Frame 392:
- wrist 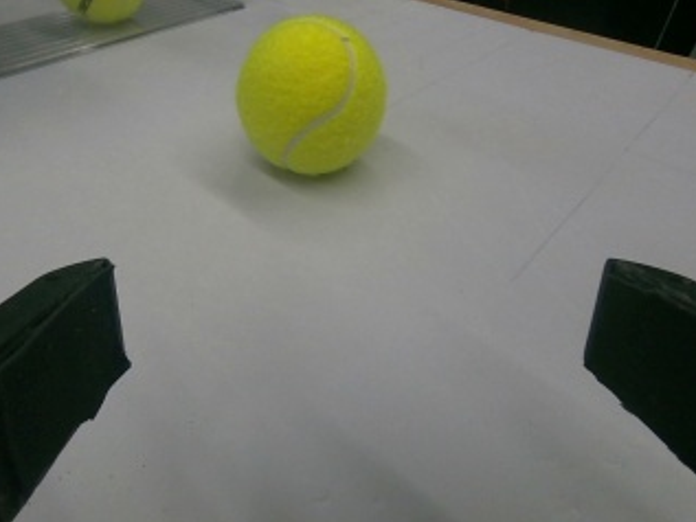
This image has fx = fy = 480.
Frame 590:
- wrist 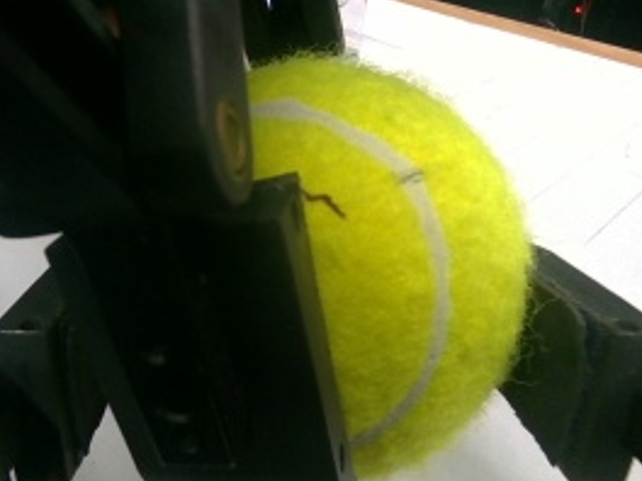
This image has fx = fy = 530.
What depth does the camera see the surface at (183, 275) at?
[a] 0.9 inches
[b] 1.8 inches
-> b
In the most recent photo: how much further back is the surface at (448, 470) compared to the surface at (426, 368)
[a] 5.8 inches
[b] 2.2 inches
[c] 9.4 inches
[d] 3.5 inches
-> d
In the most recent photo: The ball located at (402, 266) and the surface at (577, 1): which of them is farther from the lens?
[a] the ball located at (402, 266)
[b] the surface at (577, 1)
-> b
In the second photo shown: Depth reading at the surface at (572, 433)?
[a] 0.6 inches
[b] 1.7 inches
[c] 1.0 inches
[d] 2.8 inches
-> d
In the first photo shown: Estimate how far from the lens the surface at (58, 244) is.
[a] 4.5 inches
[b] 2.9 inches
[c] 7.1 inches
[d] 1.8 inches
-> c
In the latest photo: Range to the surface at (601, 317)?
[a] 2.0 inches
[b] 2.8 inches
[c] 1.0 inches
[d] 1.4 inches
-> b
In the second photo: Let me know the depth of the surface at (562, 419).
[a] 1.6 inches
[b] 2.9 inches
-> b
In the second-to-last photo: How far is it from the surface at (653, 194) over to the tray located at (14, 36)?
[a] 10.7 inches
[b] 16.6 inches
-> b
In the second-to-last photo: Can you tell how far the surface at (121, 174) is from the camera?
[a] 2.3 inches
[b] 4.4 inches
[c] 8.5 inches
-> c
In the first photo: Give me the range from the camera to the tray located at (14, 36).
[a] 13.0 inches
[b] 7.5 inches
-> a
